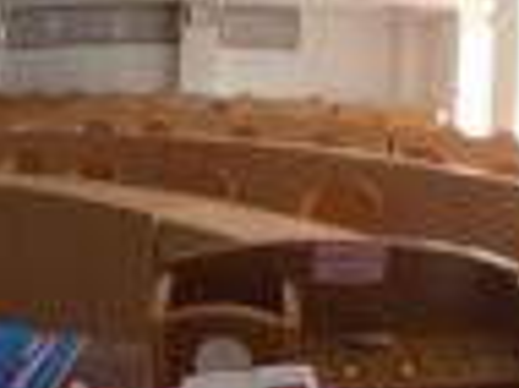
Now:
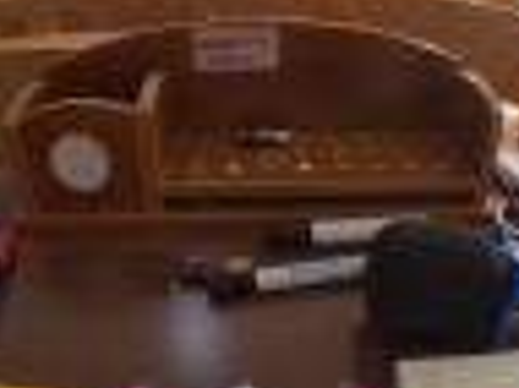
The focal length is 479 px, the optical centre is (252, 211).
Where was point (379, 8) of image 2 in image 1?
[390, 182]
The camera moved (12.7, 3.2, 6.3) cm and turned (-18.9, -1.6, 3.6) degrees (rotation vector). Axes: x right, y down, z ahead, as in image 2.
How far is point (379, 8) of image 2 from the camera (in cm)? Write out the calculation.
In image 1: (390, 182)
Lens distortion: too large to triangulate
Depth: about 224.5 cm
